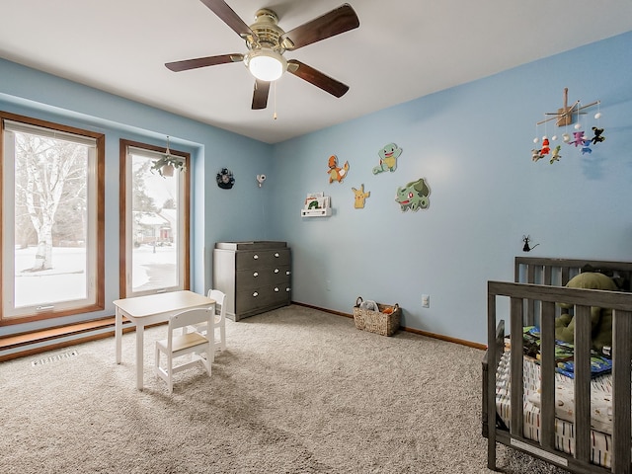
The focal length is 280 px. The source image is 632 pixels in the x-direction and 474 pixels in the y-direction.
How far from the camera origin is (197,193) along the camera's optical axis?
3.89 meters

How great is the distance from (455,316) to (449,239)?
2.54 feet

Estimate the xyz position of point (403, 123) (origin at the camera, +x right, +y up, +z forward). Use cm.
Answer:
(98, 127, 314)

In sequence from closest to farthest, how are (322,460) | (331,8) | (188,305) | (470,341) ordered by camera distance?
(322,460)
(331,8)
(188,305)
(470,341)

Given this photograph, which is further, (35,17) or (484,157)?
(484,157)

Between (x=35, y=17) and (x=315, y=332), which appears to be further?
(x=315, y=332)

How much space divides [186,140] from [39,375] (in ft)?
9.07

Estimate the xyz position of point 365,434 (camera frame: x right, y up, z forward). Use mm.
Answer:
(278, -1103, 1560)

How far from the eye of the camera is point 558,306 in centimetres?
209

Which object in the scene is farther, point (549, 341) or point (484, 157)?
point (484, 157)

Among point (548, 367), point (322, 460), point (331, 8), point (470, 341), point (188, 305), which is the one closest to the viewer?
point (548, 367)

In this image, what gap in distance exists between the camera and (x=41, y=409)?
1.77 metres

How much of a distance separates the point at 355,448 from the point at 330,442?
5.4 inches

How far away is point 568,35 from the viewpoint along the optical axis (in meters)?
2.04

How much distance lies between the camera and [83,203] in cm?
306

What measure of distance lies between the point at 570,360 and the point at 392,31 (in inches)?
92.2

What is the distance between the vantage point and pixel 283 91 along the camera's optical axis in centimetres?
287

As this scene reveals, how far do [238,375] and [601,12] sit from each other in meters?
3.58

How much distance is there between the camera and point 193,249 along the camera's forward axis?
3.94 metres

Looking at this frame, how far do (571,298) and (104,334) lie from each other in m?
3.83

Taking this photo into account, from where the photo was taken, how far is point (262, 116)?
3.50 metres

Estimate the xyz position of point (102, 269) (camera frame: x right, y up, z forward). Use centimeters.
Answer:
(-241, -36, 315)

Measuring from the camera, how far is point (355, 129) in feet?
11.7
